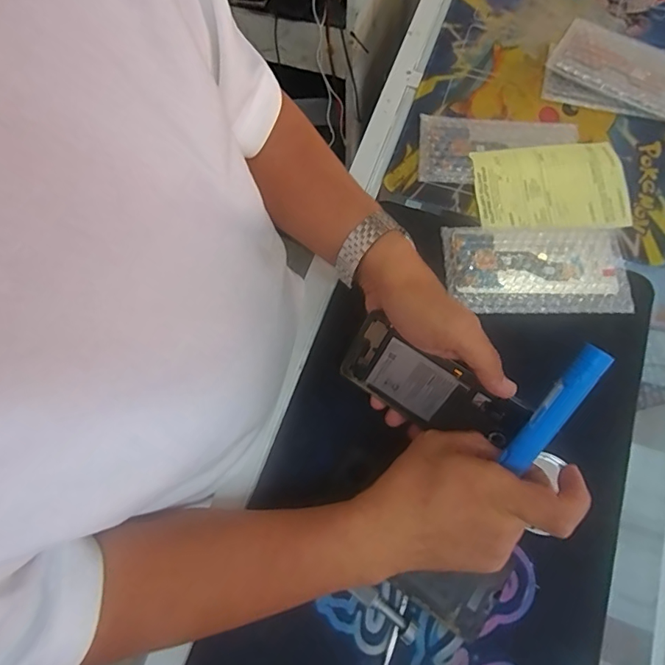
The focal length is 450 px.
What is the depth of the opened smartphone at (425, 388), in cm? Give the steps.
Opposite edges: (353, 341), (511, 440)
Real span parallel to the image plane ≈ 14.9 cm
Apparent span = √((511 - 353)² + (440 - 341)²) = 186 px
Depth = focal length · real span / apparent span = 450 · 14.9 / 186 = 36.0 cm
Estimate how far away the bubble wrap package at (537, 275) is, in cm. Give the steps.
Opposite edges: (445, 270), (625, 270)
Real span parallel to the image plane ≈ 18.0 cm
Apparent span = 625 - 445 = 180 px
Depth = focal length · real span / apparent span = 450 · 18.0 / 180 = 45.0 cm
